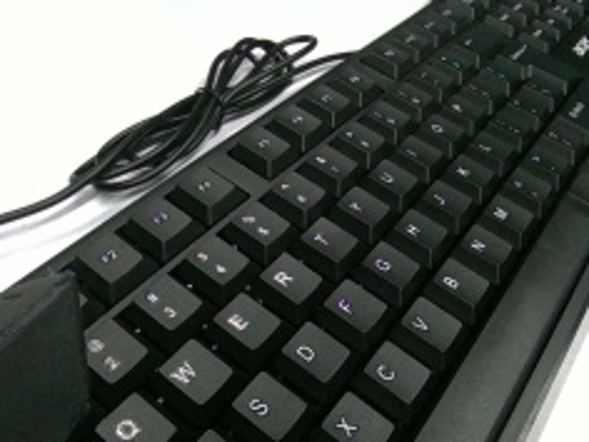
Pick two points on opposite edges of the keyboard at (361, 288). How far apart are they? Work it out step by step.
Physical size ≈ 13.0 cm
Opposite edges: (152, 190), (552, 377)
Size in pixels = √((552 − 152)² + (377 − 190)²) = 442 px
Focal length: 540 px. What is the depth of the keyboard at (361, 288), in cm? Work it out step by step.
Depth = focal length × physical size ÷ size in pixels = 540 × 13.0 ÷ 442 = 15.9 cm
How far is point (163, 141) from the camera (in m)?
0.212
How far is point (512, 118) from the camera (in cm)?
21.7
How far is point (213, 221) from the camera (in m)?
0.165
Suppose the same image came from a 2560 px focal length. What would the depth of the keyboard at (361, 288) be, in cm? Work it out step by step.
Depth = focal length × physical size ÷ size in pixels = 2560 × 13.0 ÷ 442 = 75.3 cm
